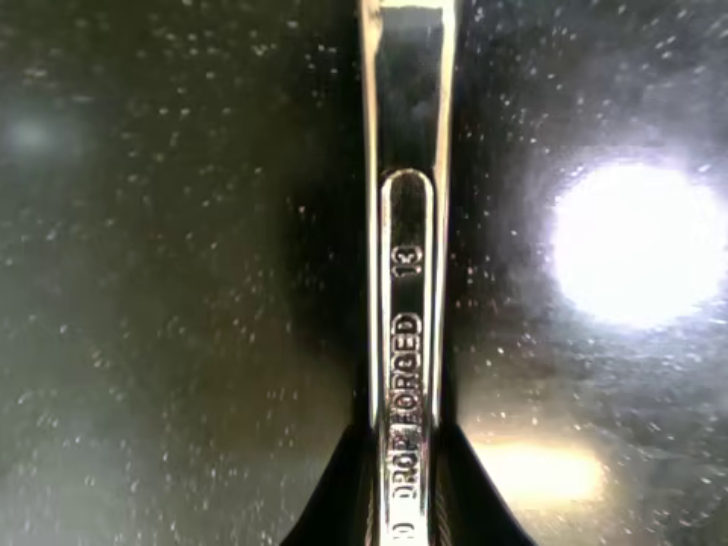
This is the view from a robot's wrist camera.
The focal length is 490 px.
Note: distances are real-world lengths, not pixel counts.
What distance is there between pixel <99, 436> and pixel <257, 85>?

3.2 inches

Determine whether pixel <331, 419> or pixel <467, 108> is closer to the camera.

pixel <467, 108>

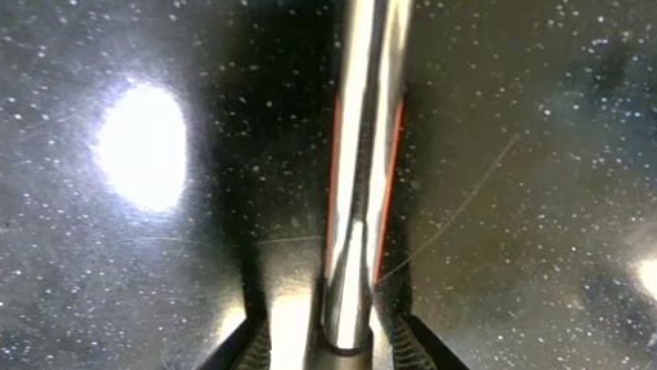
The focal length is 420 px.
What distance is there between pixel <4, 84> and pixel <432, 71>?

2.8 inches

